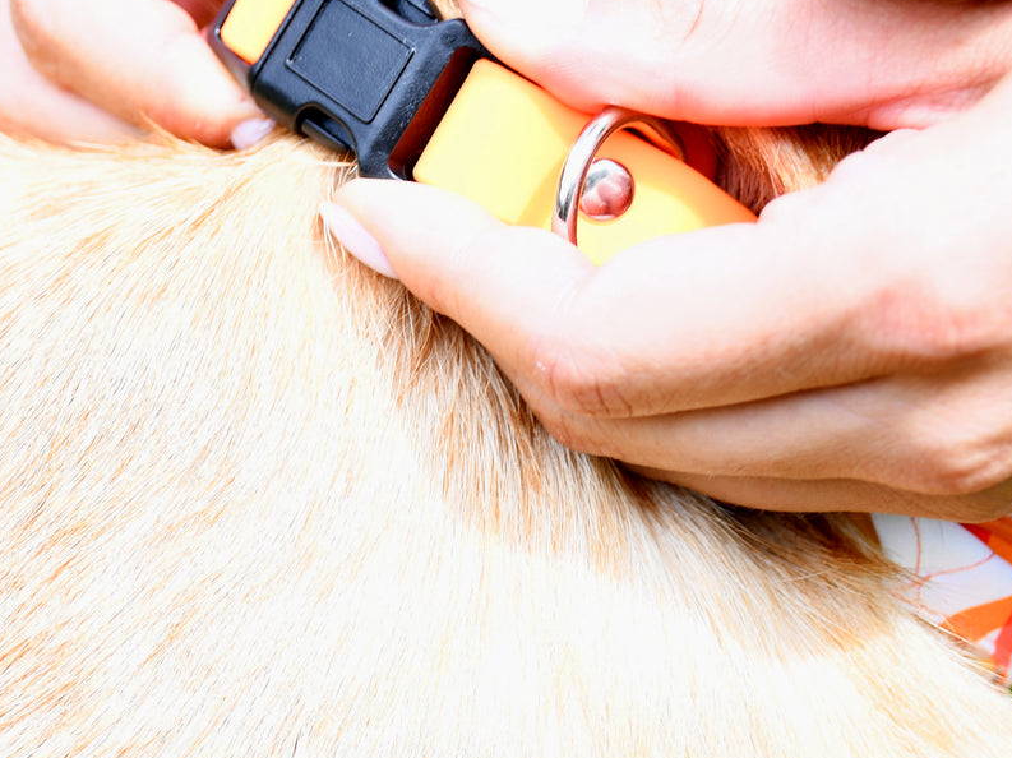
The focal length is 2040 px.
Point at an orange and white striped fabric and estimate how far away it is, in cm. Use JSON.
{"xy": [978, 582], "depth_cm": 36.2}
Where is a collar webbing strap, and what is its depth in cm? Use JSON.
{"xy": [431, 97], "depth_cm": 32.3}
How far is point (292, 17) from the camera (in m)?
0.333
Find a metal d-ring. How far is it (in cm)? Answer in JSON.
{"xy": [604, 174], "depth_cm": 31.8}
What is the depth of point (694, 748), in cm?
32.8
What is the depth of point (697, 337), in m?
0.295
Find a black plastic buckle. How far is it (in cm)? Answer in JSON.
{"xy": [357, 58], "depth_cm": 32.5}
